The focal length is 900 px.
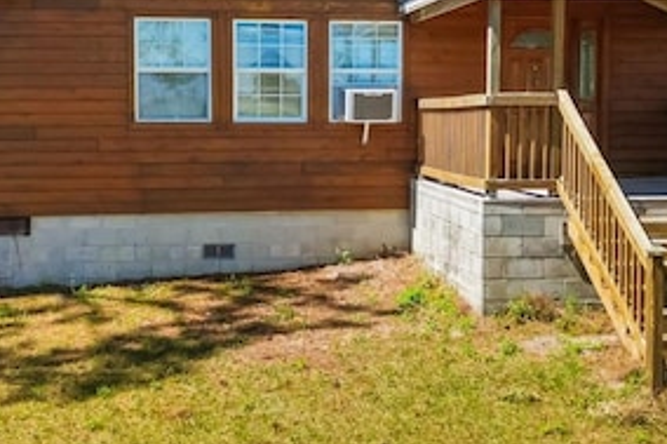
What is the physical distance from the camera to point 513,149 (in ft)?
28.7

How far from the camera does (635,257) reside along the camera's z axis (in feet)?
23.6

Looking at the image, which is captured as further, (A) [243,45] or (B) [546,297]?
(A) [243,45]

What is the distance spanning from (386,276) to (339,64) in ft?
8.68

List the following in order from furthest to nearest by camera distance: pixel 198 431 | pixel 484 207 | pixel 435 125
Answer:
pixel 435 125
pixel 484 207
pixel 198 431

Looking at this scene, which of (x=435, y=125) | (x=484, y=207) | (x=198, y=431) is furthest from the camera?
(x=435, y=125)

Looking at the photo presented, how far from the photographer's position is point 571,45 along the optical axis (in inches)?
448

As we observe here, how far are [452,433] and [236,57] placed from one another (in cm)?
598

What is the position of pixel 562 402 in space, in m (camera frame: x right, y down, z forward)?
(1.63, 1.28, 6.65)

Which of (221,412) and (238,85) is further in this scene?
(238,85)

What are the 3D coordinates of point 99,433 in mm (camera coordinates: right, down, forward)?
(-1584, 1419, 6192)

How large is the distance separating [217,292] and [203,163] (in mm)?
1636

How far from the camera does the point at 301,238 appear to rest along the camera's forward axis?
11081mm

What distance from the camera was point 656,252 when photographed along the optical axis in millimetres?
6596

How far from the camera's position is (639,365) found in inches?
277

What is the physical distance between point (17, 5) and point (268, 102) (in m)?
3.12

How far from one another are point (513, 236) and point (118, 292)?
448 cm

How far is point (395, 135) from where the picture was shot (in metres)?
11.1

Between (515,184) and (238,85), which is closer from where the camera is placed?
(515,184)

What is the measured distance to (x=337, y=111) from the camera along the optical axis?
10964 millimetres

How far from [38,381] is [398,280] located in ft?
13.8

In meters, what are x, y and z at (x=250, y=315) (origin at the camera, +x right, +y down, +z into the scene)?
(-0.84, 0.93, 9.17)

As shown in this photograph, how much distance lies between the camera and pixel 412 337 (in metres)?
8.24
